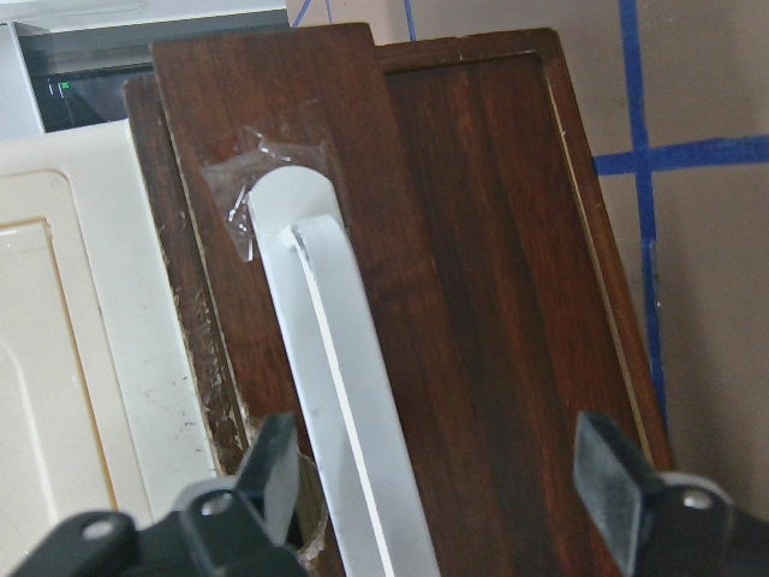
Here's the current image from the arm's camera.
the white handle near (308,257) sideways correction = left 1.4 inches
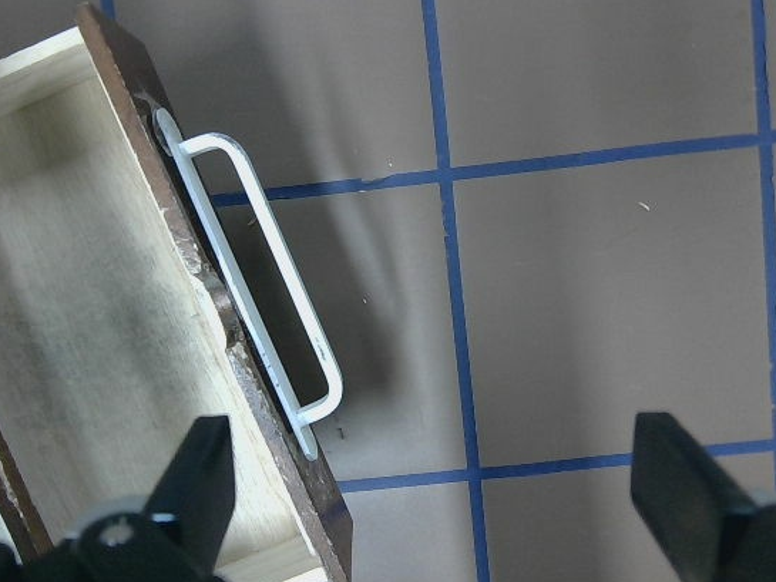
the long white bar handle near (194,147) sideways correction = left 4.5 inches
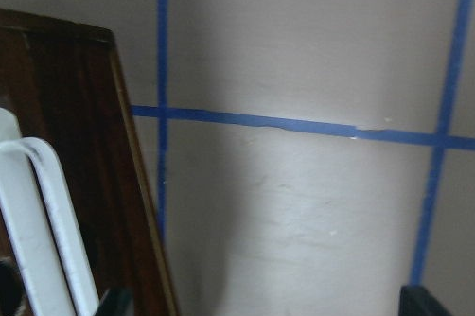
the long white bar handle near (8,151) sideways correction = left 5.9 inches
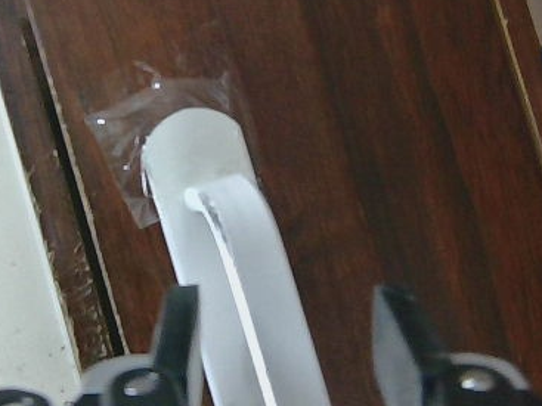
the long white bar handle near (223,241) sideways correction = left 0.6 inches
